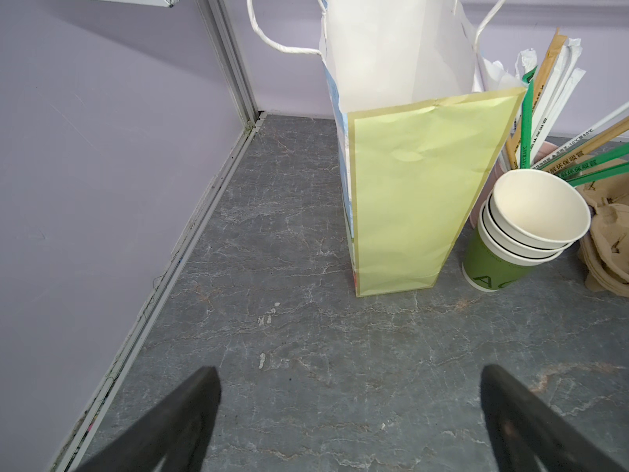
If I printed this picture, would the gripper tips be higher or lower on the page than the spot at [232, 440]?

higher

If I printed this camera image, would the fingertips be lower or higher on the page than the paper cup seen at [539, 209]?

lower

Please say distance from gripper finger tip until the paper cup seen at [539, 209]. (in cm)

31.4 cm

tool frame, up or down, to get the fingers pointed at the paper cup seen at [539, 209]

down

